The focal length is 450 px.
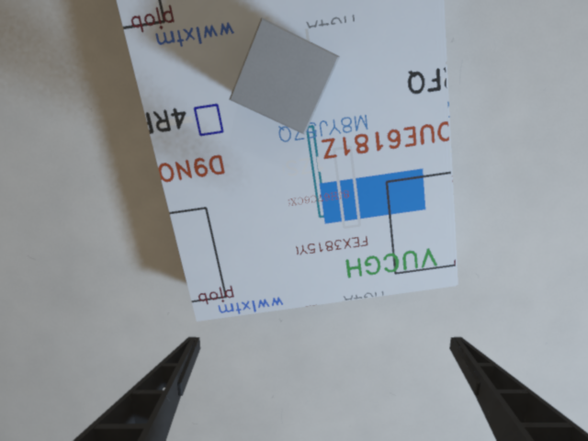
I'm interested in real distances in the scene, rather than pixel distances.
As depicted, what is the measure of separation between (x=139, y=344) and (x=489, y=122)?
0.24 m

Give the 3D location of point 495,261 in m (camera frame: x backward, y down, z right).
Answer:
(-0.255, 0.024, 0.117)

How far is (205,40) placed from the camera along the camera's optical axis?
0.20 m

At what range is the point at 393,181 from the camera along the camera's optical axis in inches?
8.34

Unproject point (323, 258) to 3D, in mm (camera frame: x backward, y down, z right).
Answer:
(-224, 19, 15)

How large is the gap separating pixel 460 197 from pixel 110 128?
0.19 m

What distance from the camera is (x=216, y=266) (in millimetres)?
227

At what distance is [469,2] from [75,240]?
24.3cm

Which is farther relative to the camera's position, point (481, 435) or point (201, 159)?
point (481, 435)

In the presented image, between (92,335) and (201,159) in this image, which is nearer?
(201,159)

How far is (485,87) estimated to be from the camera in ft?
0.74

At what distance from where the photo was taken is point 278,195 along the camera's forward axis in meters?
0.21

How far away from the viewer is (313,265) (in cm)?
22.6

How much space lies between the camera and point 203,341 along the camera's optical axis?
0.27m

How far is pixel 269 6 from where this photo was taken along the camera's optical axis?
0.625ft

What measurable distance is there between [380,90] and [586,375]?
0.23 m
